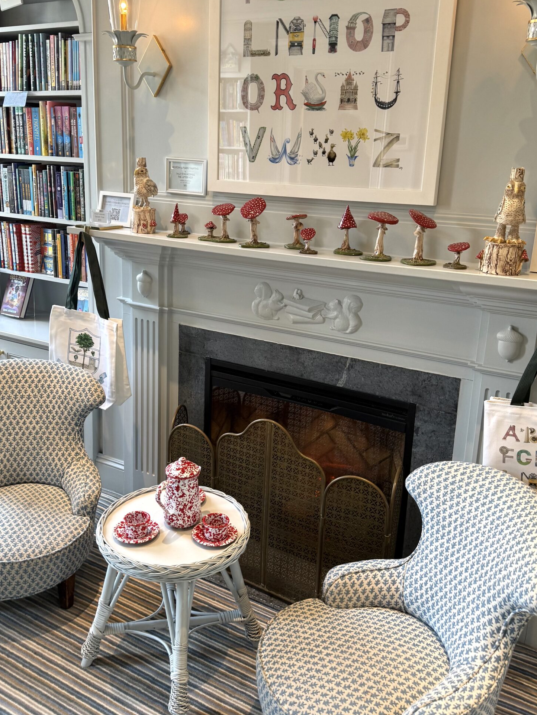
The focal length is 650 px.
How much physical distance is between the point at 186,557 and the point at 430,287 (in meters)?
1.12

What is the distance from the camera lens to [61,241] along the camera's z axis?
10.7 ft

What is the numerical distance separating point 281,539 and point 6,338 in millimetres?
1827

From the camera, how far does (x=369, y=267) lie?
2029 millimetres

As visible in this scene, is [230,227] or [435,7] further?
[230,227]

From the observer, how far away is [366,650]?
176 centimetres

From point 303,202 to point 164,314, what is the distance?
0.81m

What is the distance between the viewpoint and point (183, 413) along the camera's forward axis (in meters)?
2.79

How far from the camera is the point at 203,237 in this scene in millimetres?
2458

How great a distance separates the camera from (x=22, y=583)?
2199 mm

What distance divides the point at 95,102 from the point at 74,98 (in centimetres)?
60

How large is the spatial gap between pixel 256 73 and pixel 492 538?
1.68m

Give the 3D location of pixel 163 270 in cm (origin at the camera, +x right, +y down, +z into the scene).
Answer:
(-44, -36, 266)

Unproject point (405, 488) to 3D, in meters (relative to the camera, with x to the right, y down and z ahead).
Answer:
(0.49, 0.46, 2.35)

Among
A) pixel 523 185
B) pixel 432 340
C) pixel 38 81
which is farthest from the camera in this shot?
pixel 38 81

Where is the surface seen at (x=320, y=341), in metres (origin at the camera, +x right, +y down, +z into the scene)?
(0.19, -0.06, 2.40)

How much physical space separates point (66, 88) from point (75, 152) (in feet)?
0.99

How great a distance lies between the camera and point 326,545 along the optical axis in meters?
2.42

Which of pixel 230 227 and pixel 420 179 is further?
pixel 230 227

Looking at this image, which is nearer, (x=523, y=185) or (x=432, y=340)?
(x=523, y=185)

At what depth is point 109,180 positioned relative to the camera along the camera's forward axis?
8.90 feet

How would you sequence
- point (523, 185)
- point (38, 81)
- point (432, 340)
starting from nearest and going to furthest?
point (523, 185) → point (432, 340) → point (38, 81)

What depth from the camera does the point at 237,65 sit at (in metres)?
2.27
